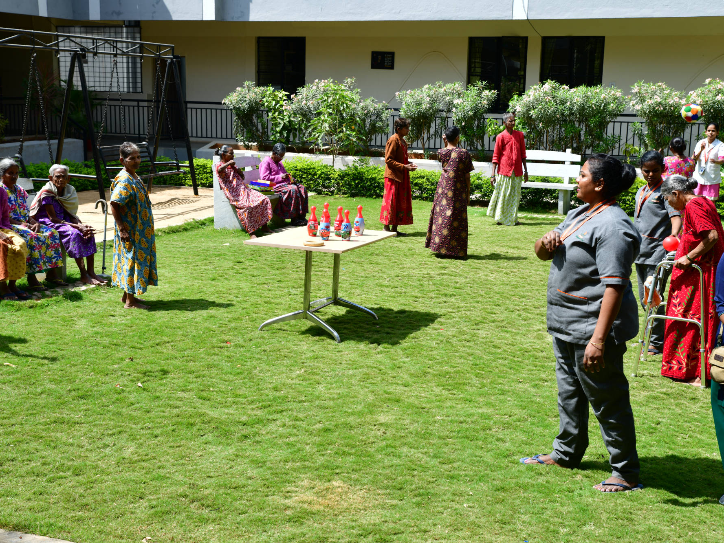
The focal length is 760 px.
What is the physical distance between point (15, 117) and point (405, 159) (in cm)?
1275

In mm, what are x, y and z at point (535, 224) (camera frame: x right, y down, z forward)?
(2957, -797, 12954)

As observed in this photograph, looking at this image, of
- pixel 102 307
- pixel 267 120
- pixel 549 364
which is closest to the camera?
pixel 549 364

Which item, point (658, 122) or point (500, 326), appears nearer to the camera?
point (500, 326)

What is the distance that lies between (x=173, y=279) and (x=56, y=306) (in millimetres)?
1502

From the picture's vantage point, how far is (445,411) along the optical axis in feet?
17.0

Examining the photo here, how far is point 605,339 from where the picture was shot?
379 centimetres

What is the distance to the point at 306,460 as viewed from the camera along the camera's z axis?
4401 mm

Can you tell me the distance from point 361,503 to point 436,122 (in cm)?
1443

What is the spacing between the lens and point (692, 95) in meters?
14.8

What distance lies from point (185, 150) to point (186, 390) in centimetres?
1445

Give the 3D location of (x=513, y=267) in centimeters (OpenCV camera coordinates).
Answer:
(193, -6, 970)

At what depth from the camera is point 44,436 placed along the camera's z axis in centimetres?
462

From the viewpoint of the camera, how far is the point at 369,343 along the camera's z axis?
6627mm

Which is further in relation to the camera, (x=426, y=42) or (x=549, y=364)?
(x=426, y=42)

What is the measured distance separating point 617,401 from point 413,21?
15.4m

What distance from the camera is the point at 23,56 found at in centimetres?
2037

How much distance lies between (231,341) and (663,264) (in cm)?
356

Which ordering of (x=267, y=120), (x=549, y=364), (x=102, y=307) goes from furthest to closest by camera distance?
(x=267, y=120) > (x=102, y=307) > (x=549, y=364)

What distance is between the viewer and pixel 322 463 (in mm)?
4364

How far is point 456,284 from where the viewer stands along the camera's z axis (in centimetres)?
875

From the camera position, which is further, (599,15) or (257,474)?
(599,15)

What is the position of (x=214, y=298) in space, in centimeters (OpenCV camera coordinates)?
(-154, 28, 790)
